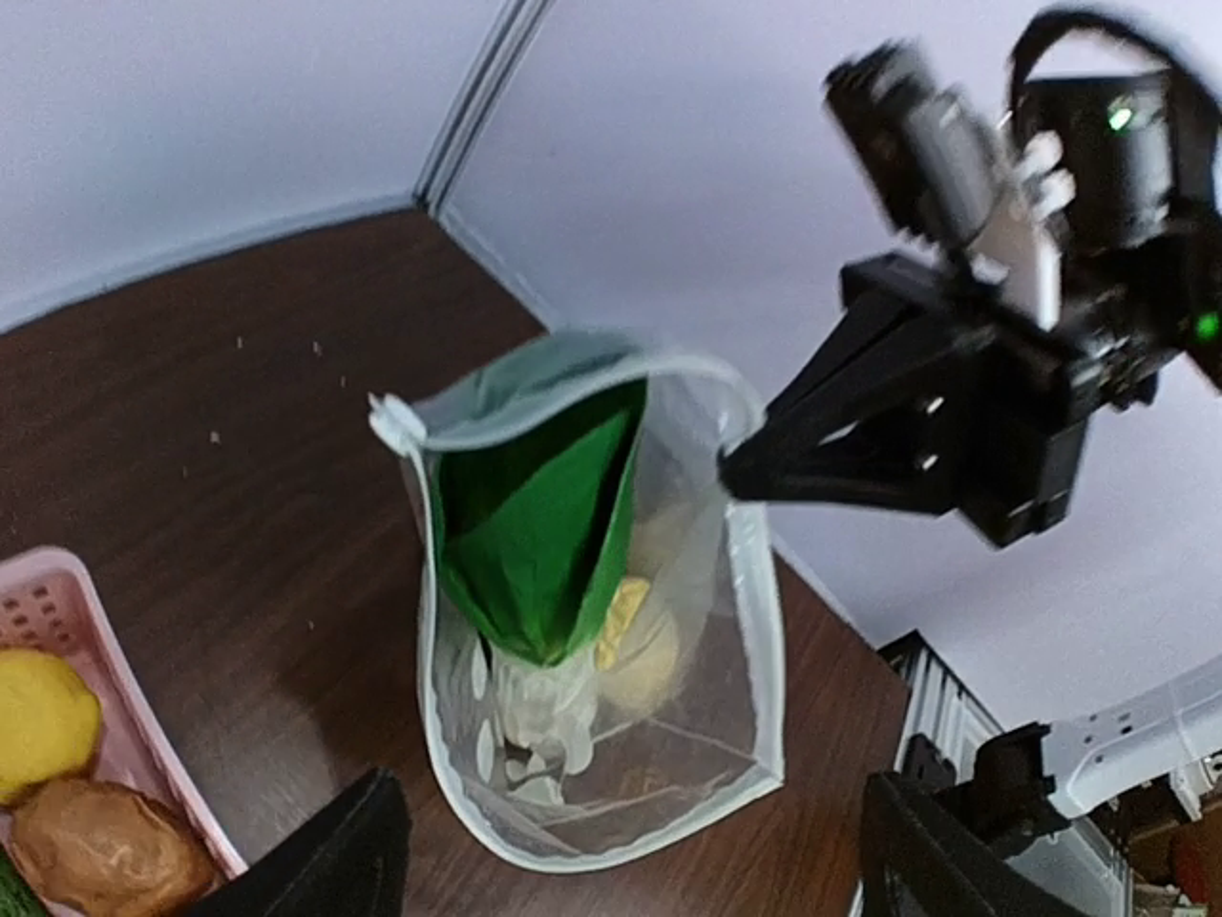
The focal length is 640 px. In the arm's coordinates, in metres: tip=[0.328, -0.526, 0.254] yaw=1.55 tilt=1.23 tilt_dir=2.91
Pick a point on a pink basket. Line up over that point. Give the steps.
Pink basket: pixel (73, 635)
Spot straight below the gripper: (364, 884)
Error right in the image ≈ -0.167 m
Error up in the image ≈ 0.065 m
Image right, in the arm's axes = (cos(yaw), sin(yaw)) = (cos(1.55), sin(1.55)) = (0.021, 1.000)
Image up, in the arm's axes = (-sin(yaw), cos(yaw)) = (-1.000, 0.021)
Move = error right · image right + error up · image up = -0.167 · (0.021, 1.000) + 0.065 · (-1.000, 0.021) = (-0.069, -0.166) m
Goal = tip + move = (0.328, -0.526) + (-0.069, -0.166) = (0.259, -0.692) m
Length of the move = √((-0.069)² + (-0.166)²) = 0.180 m
Lined up already (within 0.02 m)? 0.180 ≥ 0.02, so no
